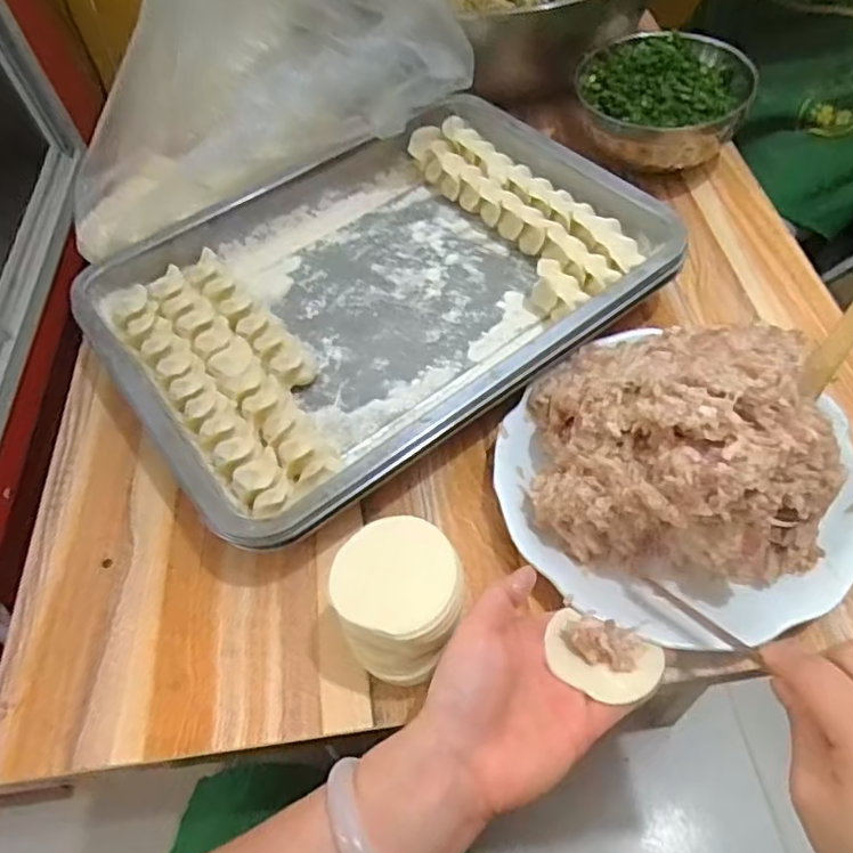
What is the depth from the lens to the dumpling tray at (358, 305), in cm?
53.0
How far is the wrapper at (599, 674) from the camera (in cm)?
35.0
